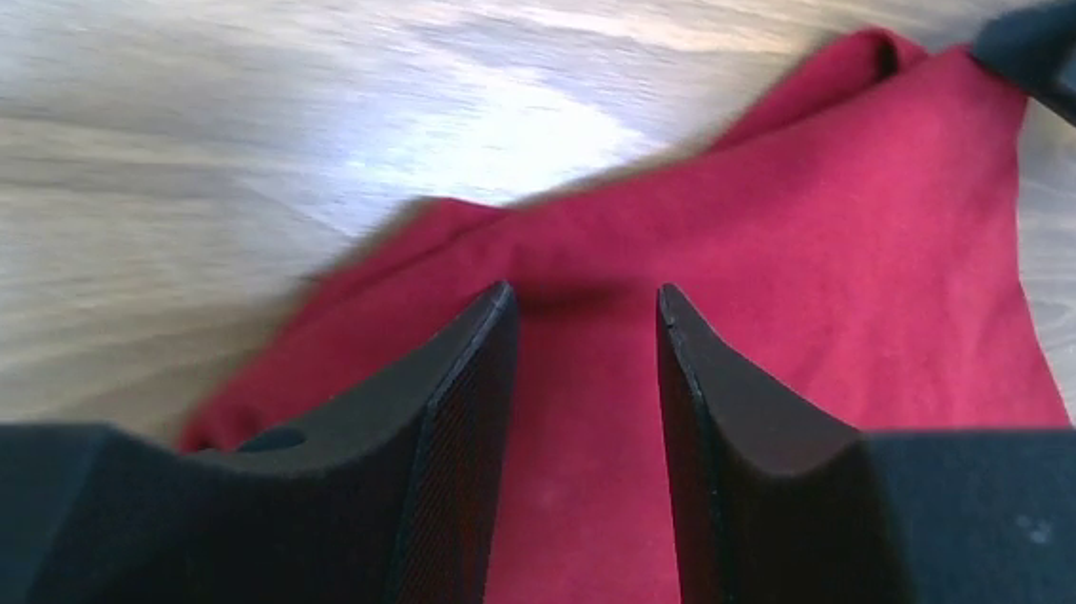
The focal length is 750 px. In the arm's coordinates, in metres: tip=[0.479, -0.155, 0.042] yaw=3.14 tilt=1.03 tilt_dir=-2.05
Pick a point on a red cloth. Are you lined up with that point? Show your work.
Red cloth: pixel (843, 240)
Where the gripper would land if lowered straight down: (551, 294)
Gap right in the image ≈ 0.085 m
Gap up in the image ≈ 0.009 m
Image right, in the arm's axes = (cos(yaw), sin(yaw)) = (cos(3.14), sin(3.14)) = (-1.000, 0.002)
Image up, in the arm's axes = (-sin(yaw), cos(yaw)) = (-0.002, -1.000)
Move = gap right × image right + gap up × image up = 0.085 × (-1.000, 0.002) + 0.009 × (-0.002, -1.000) = (-0.085, -0.009) m
New position = tip + move = (0.479, -0.155) + (-0.085, -0.009) = (0.394, -0.164) m
Length of the move = √((-0.085)² + (-0.009)²) = 0.085 m
Lined up (within 0.02 m)? 0.085 ≥ 0.02, so no
